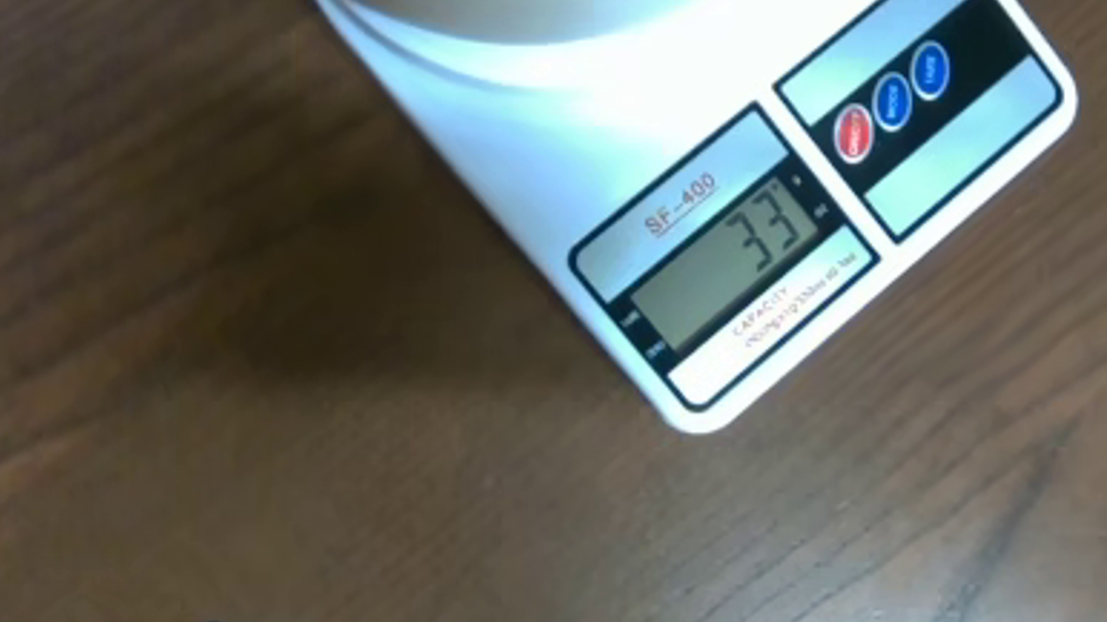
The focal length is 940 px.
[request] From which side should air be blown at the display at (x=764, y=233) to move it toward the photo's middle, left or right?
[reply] right
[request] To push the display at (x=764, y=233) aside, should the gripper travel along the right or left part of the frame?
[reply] right
